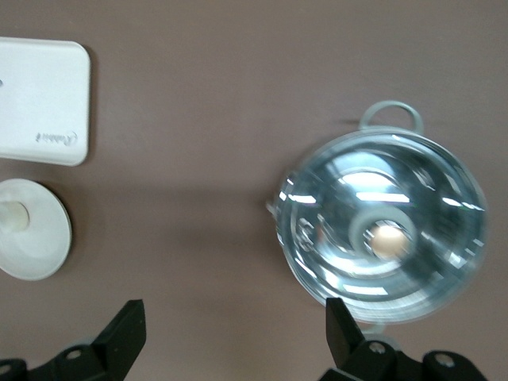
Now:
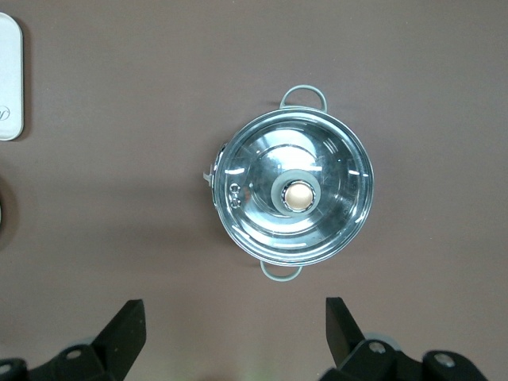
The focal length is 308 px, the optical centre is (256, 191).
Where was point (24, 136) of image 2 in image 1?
[89, 160]
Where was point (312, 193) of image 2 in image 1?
[405, 238]
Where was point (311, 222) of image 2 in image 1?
[396, 265]
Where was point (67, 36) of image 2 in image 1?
[131, 59]
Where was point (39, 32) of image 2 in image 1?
[105, 58]
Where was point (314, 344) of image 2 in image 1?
out of view
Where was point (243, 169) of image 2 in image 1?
[314, 201]
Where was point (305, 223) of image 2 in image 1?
[389, 266]
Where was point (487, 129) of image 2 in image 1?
out of view
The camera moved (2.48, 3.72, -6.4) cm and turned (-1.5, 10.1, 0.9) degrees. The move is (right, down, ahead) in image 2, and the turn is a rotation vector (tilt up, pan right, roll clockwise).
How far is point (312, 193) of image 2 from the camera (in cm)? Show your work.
Same point in image 1: (405, 238)
Lens distortion: small
Without the rotation = (405, 238) rotated by (1.5, -10.1, -0.9) degrees = (343, 225)
Shift in y = 225 − 193 = 32 px
Pixels from centre = 225 − 191 = 34 px
Depth = (focal length × move down − pixels from centre × move ahead) ÷ shift = (308 × 3.72 − 34 × (-6.4)) ÷ 32 = (1145.76 − (-217.6)) ÷ 32 = 1363.36 ÷ 32 = 42.6 cm
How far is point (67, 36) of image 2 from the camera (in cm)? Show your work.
Same point in image 1: (131, 59)
Lens distortion: small
Without the rotation = (131, 59) rotated by (1.5, -10.1, -0.9) degrees = (58, 39)
Shift in x = 58 − 67 = -9 px, too small to triangulate
Estimated depth ≈ 54.4 cm
